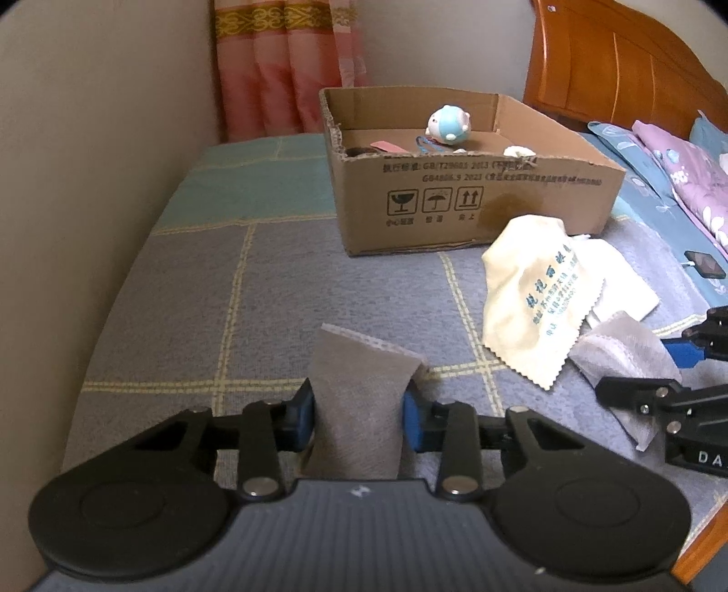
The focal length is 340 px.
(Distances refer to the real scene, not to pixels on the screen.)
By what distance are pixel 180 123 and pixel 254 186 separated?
0.213 metres

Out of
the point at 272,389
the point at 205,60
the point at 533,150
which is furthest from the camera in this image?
the point at 205,60

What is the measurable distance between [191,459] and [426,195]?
0.660 feet

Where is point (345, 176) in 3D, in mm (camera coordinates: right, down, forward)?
(-8, -78, 193)

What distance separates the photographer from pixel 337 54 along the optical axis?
1.841 ft

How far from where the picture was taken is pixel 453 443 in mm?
77

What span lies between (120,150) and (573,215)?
0.419 meters

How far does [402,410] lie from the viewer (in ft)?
0.432

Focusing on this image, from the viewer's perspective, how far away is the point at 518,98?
99.3cm

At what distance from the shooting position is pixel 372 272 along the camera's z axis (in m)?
0.232

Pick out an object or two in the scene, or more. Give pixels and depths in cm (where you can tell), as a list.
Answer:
- grey checked blanket [254,291]: 22.2 cm
- grey fabric pouch [359,391]: 13.5 cm
- phone [705,265]
- wooden headboard [614,68]
- pink curtain [291,64]: 54.2 cm

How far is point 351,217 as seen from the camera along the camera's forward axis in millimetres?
217

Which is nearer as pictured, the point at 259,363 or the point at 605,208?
the point at 259,363

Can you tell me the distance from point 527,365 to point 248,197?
0.279 metres

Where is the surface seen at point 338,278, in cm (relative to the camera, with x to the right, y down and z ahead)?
(-1.4, -1.9, 23.0)

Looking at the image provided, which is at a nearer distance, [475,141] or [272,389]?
[272,389]

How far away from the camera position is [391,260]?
0.784 feet

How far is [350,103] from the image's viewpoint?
37.0cm
